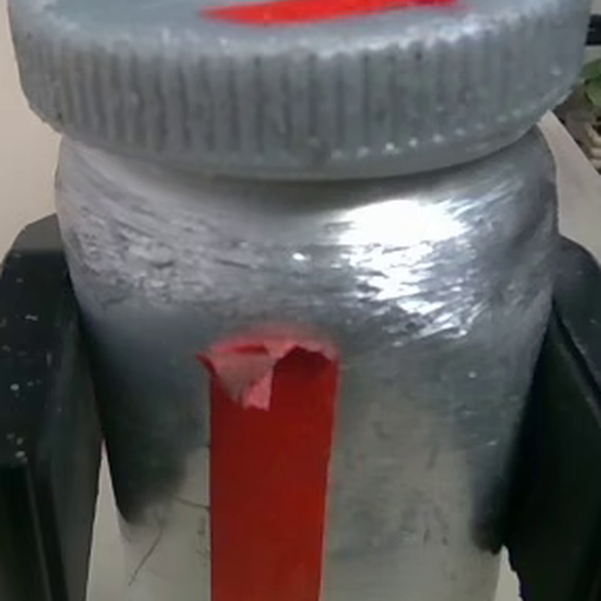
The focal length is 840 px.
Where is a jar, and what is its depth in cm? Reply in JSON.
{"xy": [315, 173], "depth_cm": 5.5}
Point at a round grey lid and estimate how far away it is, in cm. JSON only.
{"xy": [127, 60], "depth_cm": 5.6}
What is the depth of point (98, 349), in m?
0.07
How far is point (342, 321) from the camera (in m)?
0.06
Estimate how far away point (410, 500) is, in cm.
6.7
